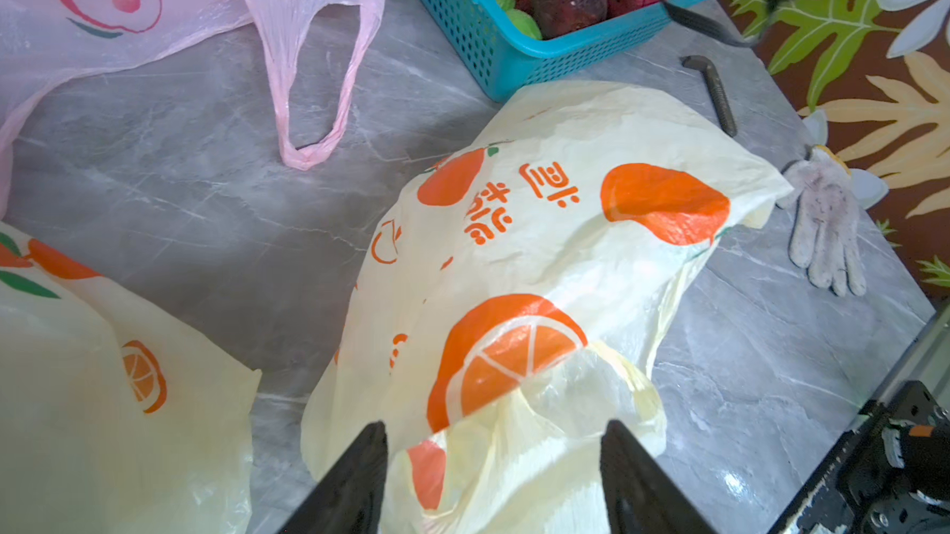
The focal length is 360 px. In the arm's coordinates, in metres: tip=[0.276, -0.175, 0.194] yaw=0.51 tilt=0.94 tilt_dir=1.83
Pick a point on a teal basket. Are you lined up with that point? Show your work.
Teal basket: pixel (508, 60)
Where the gripper would land if lowered vertically: (412, 426)
Gap right in the image ≈ 0.049 m
Gap up in the image ≈ 0.268 m
Image right, in the arm's axes = (cos(yaw), sin(yaw)) = (cos(0.51), sin(0.51)) = (0.873, 0.488)
Image up, in the arm's axes = (-sin(yaw), cos(yaw)) = (-0.488, 0.873)
Move = gap right * image right + gap up * image up = 0.049 * (0.873, 0.488) + 0.268 * (-0.488, 0.873) = (-0.088, 0.258) m
Target = tip + move = (0.276, -0.175) + (-0.088, 0.258) = (0.188, 0.083) m
Distance to move = sqrt((-0.088)^2 + 0.258^2) = 0.273 m
Lined up (within 0.02 m)? 0.273 >= 0.02, so no
